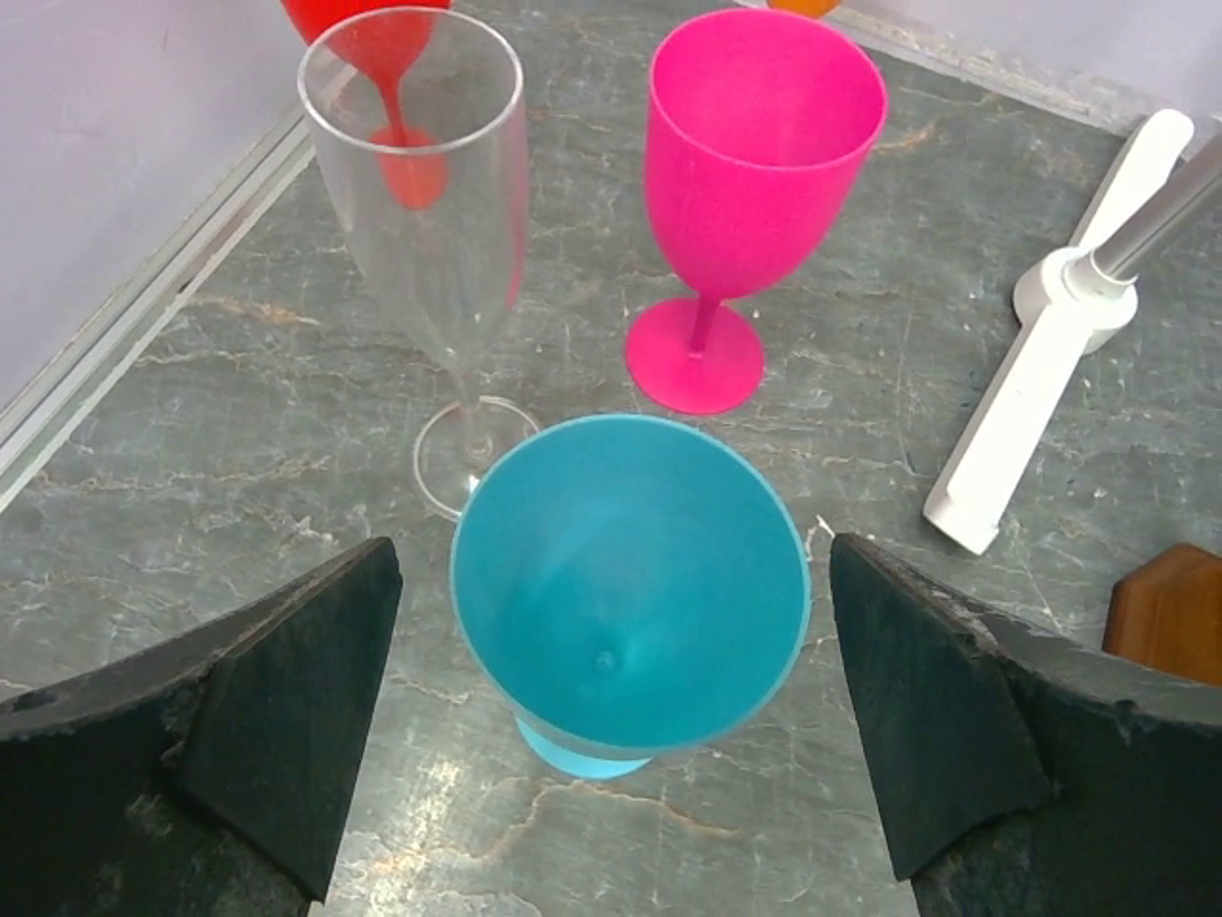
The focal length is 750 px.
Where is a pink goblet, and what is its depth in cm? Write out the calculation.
Pixel: (766, 100)
Opposite edges: (643, 166), (812, 248)
Apparent size = √((812 − 643)² + (248 − 166)²) = 188 px
True size ≈ 7.0 cm
Depth = focal length × true size / apparent size = 750 × 7.0 / 188 = 27.9 cm
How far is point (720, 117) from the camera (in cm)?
30.2
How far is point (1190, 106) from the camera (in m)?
0.486
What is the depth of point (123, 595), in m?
0.321
